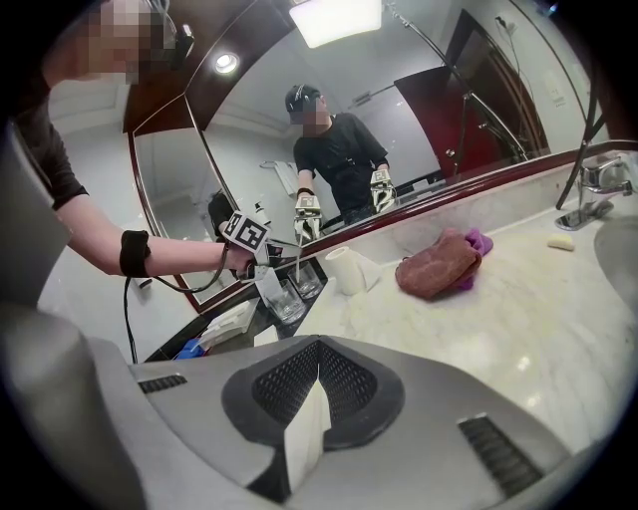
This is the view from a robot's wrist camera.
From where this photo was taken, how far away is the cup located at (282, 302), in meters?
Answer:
It's about 0.358 meters away.
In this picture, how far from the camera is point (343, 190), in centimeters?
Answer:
Its depth is about 92.9 centimeters.
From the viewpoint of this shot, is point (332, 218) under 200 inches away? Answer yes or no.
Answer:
Yes.
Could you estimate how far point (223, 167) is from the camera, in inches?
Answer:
33.1 inches.
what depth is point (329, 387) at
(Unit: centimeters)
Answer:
Around 8.2 centimeters.
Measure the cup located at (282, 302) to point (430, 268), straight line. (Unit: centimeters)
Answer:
Close to 33.0 centimeters.
